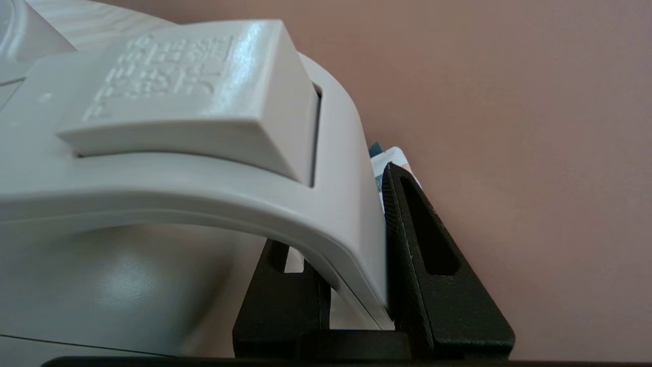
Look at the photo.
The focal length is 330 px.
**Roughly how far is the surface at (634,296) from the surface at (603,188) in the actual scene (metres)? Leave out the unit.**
0.190

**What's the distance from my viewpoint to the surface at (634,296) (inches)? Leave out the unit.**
16.1

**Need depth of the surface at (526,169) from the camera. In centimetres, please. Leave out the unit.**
35.6

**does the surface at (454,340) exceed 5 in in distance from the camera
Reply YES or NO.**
NO

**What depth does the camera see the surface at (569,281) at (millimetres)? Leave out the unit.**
439

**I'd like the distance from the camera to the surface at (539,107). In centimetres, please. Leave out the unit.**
30.5

